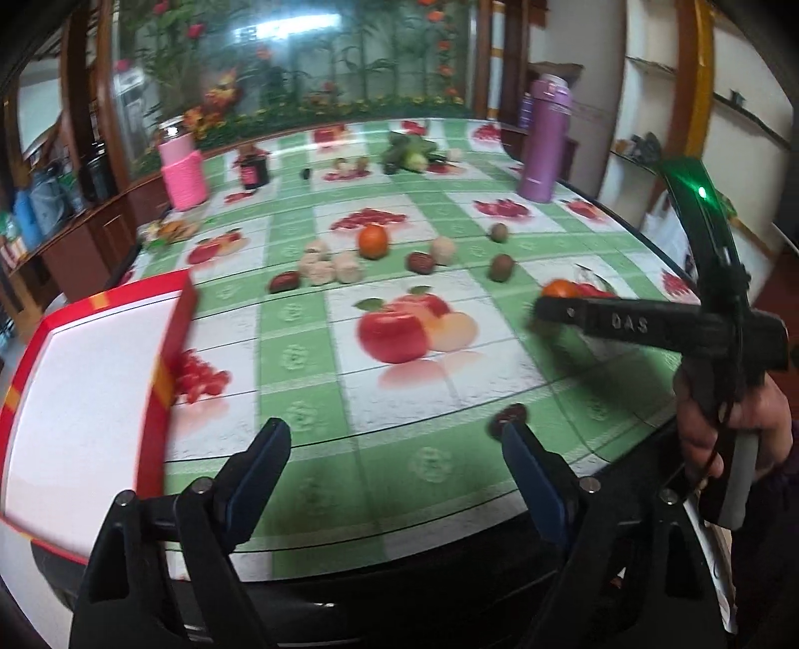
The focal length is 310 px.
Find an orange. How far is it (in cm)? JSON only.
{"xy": [373, 239], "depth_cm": 27.9}
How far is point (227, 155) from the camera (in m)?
0.536
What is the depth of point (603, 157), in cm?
116.3
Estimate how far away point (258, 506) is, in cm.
7.4
